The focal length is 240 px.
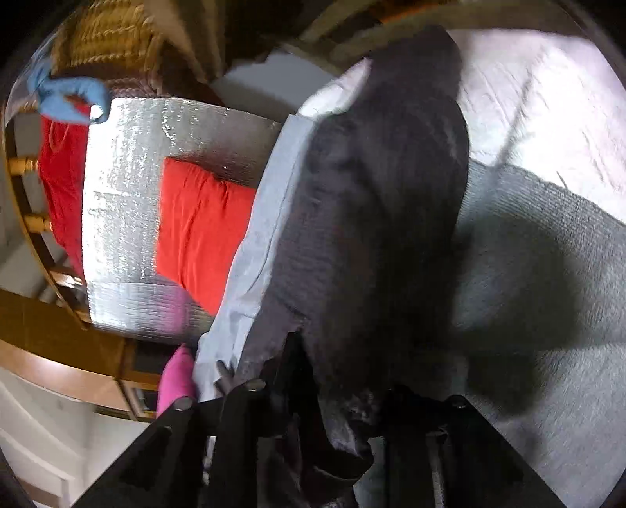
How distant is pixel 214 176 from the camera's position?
61.4 cm

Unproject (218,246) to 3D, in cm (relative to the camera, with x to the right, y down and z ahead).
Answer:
(-24.7, -7.1, 57.0)

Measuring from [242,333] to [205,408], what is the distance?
0.292 meters

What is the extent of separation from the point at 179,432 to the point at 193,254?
2.147 feet

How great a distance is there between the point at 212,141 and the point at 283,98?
10.14 inches

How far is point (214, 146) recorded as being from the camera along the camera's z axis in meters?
0.590

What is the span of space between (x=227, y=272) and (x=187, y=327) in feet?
1.917

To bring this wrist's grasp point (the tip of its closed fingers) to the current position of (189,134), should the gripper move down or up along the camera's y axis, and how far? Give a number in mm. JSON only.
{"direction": "up", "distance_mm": 442}

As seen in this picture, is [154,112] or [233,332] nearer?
[233,332]

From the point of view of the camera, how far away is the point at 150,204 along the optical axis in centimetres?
62.2

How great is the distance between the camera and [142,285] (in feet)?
2.510

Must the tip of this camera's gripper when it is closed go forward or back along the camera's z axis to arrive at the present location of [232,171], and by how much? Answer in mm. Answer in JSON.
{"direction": "forward", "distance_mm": 529}

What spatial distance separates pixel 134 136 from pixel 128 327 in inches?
31.59

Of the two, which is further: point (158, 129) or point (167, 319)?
point (167, 319)

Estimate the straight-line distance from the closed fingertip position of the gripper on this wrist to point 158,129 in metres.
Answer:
0.740

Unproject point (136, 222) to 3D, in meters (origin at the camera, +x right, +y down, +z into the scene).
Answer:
(-0.610, -0.177, 0.632)

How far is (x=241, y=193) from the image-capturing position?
0.580 metres

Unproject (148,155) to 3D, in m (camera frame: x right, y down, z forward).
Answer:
(-0.507, -0.359, 0.528)

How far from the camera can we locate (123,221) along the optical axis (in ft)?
1.995

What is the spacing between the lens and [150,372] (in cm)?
85.1

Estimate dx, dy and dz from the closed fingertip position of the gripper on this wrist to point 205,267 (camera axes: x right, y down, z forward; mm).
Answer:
(-301, -56, 475)

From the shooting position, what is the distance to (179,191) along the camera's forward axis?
58.3cm

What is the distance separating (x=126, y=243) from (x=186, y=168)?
1.187 ft

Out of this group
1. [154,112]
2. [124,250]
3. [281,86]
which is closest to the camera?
[154,112]

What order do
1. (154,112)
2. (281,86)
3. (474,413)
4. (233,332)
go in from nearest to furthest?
(474,413)
(233,332)
(154,112)
(281,86)

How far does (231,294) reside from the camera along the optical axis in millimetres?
451

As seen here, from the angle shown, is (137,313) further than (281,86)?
Yes
